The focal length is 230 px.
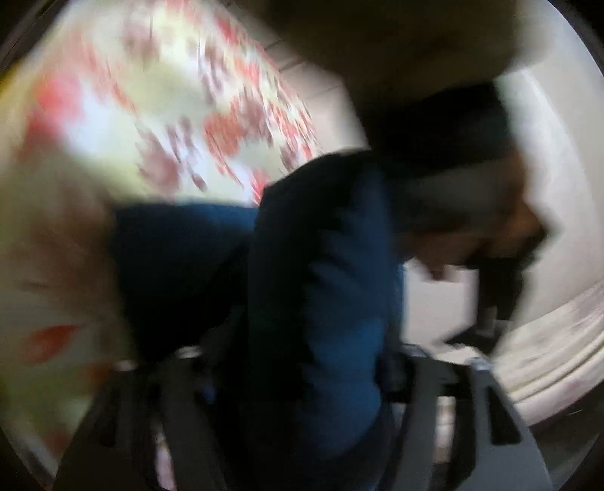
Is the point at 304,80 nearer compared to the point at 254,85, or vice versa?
the point at 254,85

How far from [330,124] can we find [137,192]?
1446 millimetres

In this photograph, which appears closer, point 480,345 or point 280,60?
point 480,345

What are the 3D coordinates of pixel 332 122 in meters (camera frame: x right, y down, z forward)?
(0.193, -0.801, 1.325)

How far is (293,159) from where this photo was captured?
0.381 metres

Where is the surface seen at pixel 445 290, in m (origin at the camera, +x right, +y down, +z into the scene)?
(0.815, 0.235, 1.128)

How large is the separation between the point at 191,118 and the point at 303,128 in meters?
0.328

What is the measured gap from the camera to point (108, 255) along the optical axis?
0.099 m

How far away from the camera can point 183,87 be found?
0.158 m

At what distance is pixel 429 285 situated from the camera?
3.819 feet

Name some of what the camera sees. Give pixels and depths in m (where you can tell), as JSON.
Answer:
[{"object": "bed", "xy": [159, 113], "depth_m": 0.143}, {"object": "garment", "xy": [328, 272]}]

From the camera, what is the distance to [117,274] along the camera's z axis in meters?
0.103

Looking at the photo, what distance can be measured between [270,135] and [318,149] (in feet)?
0.906

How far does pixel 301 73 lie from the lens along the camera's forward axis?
1401mm

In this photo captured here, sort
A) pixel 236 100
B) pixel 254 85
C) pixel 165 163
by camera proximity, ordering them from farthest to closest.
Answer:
pixel 254 85, pixel 236 100, pixel 165 163

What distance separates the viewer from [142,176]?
134 mm

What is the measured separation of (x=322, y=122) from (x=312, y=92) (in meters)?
0.293

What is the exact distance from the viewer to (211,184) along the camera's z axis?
0.703ft
